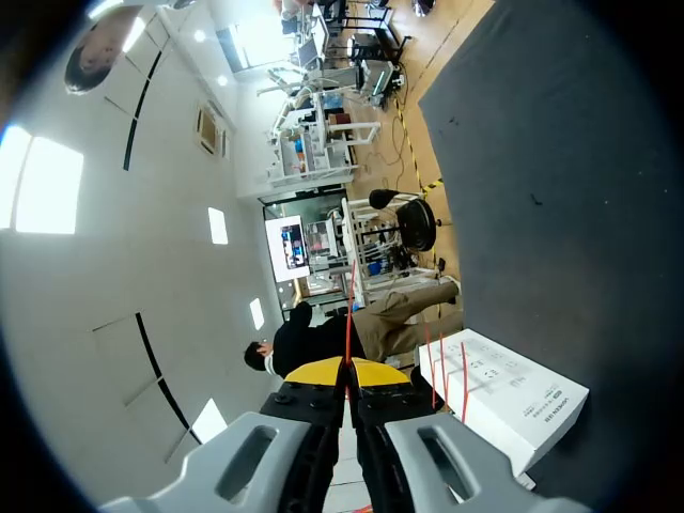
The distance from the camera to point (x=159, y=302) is 158.4 centimetres.
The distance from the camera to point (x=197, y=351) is 203.4 centimetres.
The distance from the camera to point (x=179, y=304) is 191.7 centimetres.
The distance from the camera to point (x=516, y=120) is 16.9 centimetres.
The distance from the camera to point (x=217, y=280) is 297.8 centimetres.
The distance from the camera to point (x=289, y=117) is 413.0 centimetres.
